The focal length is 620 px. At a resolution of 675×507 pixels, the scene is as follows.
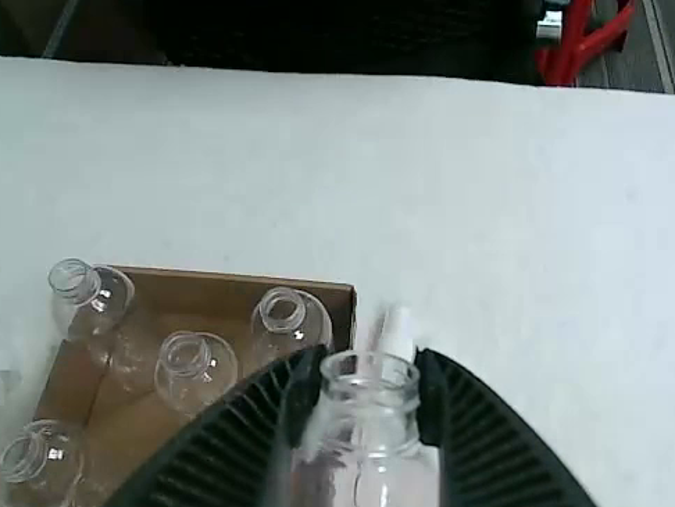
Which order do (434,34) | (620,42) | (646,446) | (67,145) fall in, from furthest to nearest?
(620,42) → (434,34) → (67,145) → (646,446)

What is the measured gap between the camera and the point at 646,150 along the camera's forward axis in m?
0.46

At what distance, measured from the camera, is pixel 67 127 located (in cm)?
52.1

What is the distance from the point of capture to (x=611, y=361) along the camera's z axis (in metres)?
0.38

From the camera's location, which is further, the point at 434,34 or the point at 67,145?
the point at 434,34

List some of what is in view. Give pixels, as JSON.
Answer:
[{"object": "bottle", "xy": [368, 411]}]

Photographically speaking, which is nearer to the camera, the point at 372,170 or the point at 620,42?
the point at 372,170

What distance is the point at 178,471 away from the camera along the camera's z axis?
0.308ft

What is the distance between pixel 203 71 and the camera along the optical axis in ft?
1.79

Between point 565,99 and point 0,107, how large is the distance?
457 millimetres

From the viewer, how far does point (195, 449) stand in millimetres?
99

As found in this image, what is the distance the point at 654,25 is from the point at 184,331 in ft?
5.61

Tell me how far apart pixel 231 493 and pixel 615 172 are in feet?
1.43

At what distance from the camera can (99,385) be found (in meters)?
0.40

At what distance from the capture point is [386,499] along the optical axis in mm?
348

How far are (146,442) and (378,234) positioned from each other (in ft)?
0.66

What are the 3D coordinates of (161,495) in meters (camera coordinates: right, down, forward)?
(-0.024, 0.034, 0.089)

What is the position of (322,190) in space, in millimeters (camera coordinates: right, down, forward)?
(-11, -46, 468)
